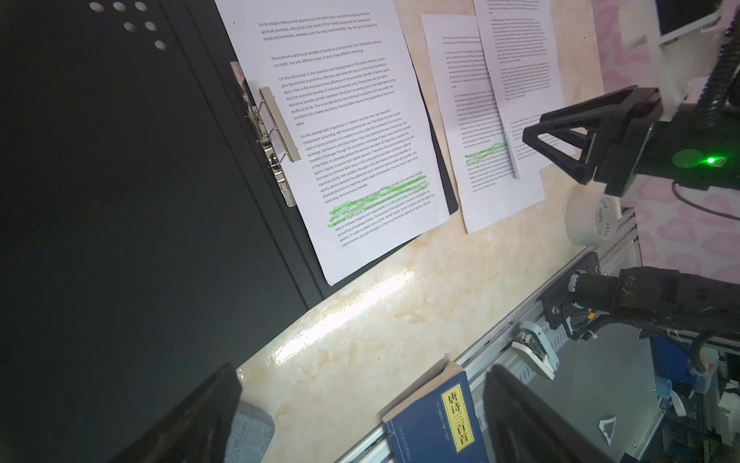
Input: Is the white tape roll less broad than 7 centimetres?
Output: no
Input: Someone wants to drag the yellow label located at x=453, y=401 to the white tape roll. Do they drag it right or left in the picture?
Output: right
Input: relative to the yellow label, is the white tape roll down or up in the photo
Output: up
